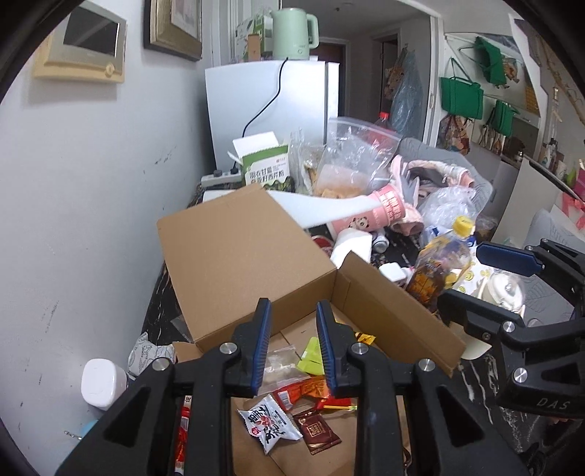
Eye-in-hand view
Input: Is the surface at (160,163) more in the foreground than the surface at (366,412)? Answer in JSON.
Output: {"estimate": false}
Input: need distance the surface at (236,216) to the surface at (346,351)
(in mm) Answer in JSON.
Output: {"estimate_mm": 347}
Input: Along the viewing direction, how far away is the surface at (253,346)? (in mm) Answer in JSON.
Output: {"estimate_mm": 83}
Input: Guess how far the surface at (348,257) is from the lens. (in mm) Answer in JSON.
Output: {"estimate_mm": 321}
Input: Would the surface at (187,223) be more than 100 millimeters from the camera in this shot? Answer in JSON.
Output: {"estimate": true}
